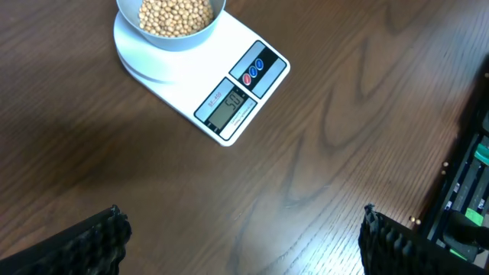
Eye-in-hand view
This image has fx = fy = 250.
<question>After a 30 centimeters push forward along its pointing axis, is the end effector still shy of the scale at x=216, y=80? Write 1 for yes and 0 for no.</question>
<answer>0</answer>
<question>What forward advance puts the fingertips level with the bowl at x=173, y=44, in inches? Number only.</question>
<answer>9.0</answer>
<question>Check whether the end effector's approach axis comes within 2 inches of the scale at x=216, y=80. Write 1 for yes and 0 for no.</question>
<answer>1</answer>
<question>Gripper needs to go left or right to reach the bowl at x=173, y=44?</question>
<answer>left</answer>
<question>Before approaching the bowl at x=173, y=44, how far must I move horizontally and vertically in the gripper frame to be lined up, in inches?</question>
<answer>left 3.2 and up 1.7</answer>
